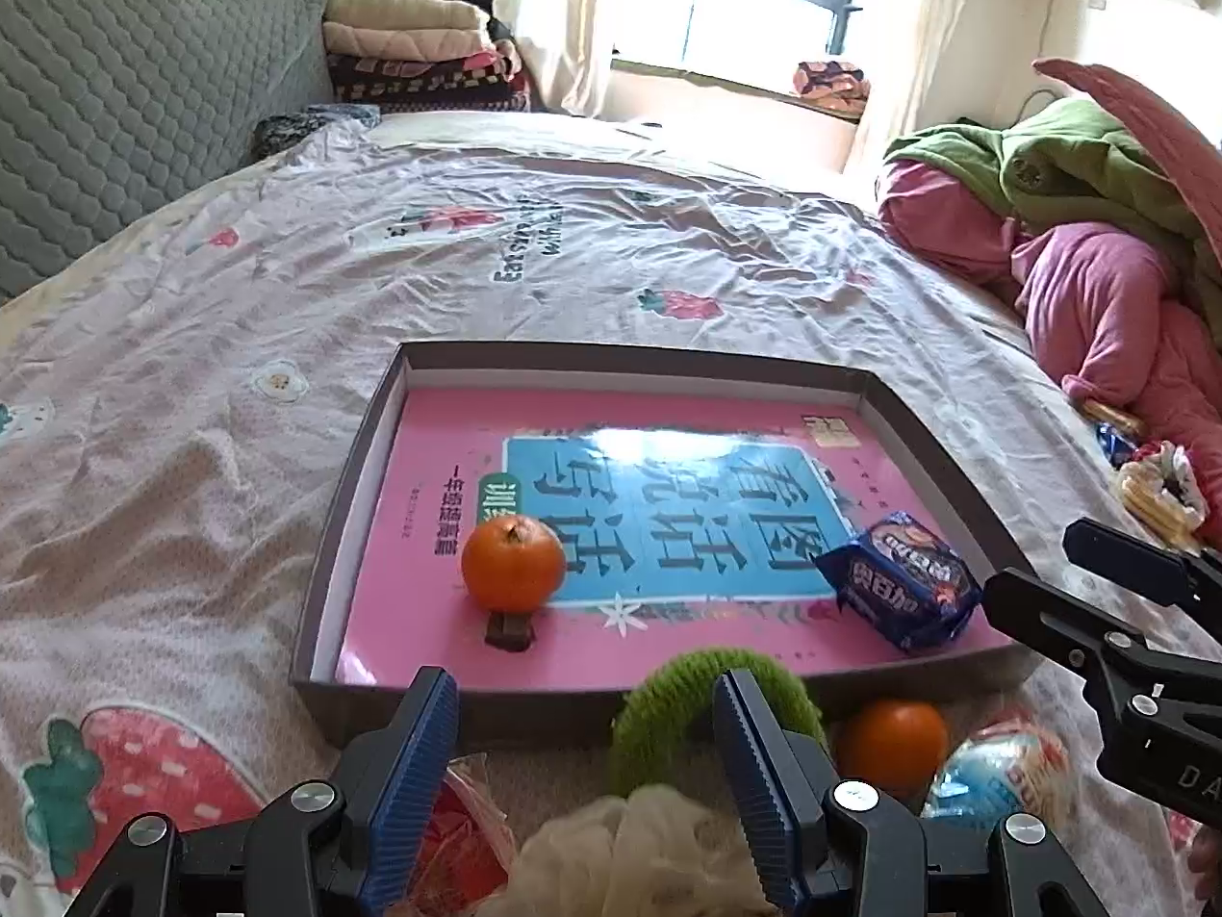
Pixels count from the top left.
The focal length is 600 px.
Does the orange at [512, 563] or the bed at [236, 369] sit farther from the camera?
The bed sits farther back.
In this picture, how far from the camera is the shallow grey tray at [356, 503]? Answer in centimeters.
About 23.6 cm.
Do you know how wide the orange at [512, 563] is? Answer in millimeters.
Around 38 mm, I'd say.
